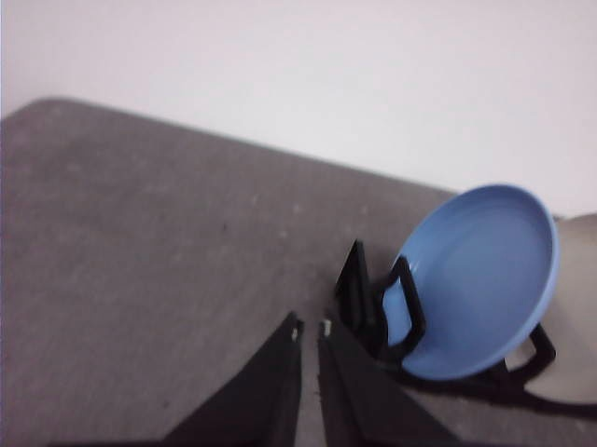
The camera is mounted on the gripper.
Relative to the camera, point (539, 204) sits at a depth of 35.6 centimetres.
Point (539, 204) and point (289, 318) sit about 31.1 centimetres from each other.
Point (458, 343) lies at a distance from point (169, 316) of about 27.1 centimetres.
